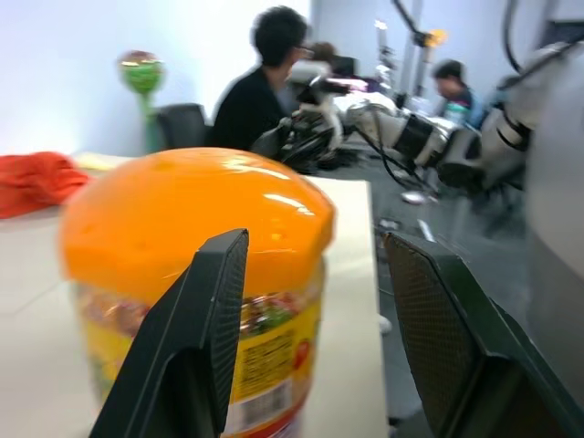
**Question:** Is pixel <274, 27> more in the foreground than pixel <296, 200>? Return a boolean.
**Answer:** False

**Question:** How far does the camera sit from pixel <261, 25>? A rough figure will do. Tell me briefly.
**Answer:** 39 in or so.

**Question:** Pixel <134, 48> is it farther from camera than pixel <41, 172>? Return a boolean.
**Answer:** True

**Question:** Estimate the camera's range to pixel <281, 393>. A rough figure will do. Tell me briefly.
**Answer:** 7 in or so.

